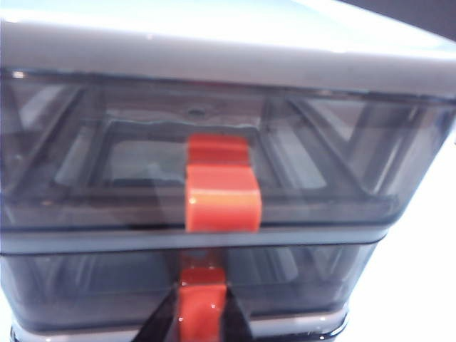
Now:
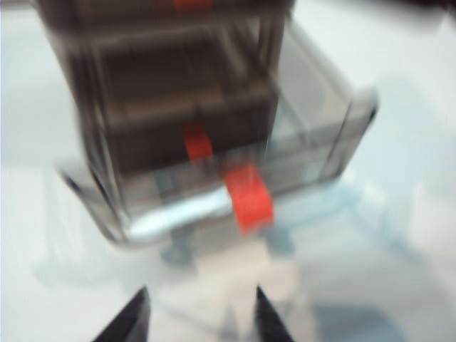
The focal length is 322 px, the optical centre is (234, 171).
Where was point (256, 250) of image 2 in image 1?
out of view
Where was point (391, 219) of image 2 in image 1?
out of view
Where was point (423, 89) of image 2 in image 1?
out of view
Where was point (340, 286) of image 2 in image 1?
out of view
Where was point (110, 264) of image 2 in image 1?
out of view
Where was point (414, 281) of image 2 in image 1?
out of view
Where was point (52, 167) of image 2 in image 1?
out of view
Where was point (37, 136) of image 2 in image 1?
out of view
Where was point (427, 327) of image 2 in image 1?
out of view
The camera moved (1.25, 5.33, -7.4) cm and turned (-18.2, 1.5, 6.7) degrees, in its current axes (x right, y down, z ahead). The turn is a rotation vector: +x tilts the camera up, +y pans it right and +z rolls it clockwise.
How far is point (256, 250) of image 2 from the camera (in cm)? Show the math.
Match in image 1: out of view, so can't triangulate
Estimated depth ≈ 21.2 cm
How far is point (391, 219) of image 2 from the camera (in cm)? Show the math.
Match in image 1: out of view, so can't triangulate
Estimated depth ≈ 23.1 cm
